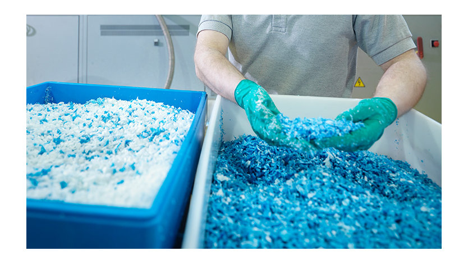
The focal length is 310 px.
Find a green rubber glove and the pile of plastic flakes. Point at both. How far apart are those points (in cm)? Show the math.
Green rubber glove: pixel (265, 115), depth ≈ 67.5 cm
Pile of plastic flakes: pixel (319, 199), depth ≈ 57.2 cm
Gap across the image ≈ 18.3 cm
Depth gap = 67.5 - 57.2 = 10.3 cm
Straight-line distance = sqrt(gap across the image^2 + depth gap^2) = sqrt(18.3^2 + 10.3^2) = 21.0 cm
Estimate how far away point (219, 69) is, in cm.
87.1
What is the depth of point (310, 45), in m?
1.001
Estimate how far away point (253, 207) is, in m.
0.557
